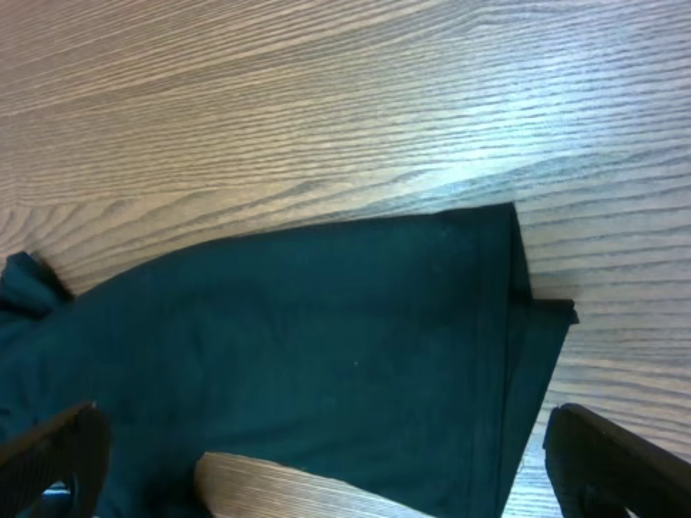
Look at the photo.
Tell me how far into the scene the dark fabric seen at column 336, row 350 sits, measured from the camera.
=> ~337 millimetres
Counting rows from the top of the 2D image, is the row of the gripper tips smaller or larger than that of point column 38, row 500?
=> smaller
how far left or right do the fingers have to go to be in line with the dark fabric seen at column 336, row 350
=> 5 millimetres to the right
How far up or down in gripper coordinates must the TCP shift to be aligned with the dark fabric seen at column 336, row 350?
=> 130 millimetres down
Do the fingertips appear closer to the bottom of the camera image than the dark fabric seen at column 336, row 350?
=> yes
